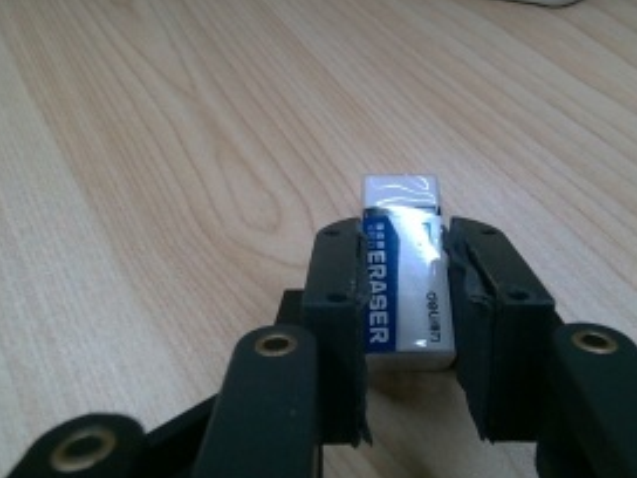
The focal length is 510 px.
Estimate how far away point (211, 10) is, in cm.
16.9
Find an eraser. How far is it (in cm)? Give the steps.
Pixel: (406, 280)
Edges: (403, 177), (410, 369)
Size in the image = sqrt((410 - 403)^2 + (369 - 177)^2) = 192 px
True size: about 3.5 cm
Distance from the camera = focal length * true size / size in the image = 510 * 3.5 / 192 = 9.3 cm
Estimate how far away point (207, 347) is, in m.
0.109
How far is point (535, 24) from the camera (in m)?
0.166
